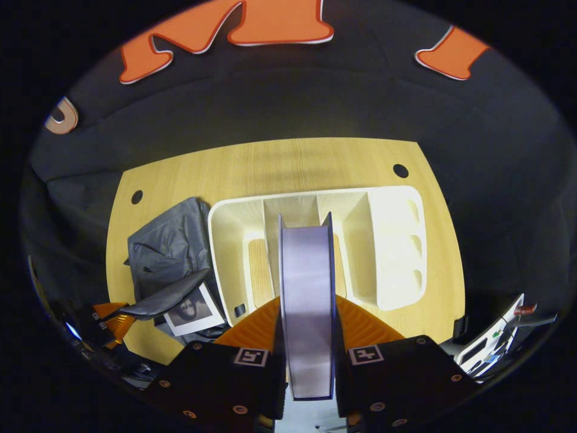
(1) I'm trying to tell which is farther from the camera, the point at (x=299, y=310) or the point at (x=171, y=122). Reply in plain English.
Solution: The point at (x=171, y=122), I'd say.
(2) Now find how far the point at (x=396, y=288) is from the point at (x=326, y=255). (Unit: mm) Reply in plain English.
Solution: Roughly 235 mm.
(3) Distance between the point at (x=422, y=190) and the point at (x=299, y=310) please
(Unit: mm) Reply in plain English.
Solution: They're about 574 mm apart.
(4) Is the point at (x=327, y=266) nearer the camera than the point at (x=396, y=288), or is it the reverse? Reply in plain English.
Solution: the point at (x=327, y=266)
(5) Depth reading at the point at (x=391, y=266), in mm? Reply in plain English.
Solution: 268 mm.
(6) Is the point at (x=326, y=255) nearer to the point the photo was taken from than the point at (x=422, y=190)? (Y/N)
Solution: Y
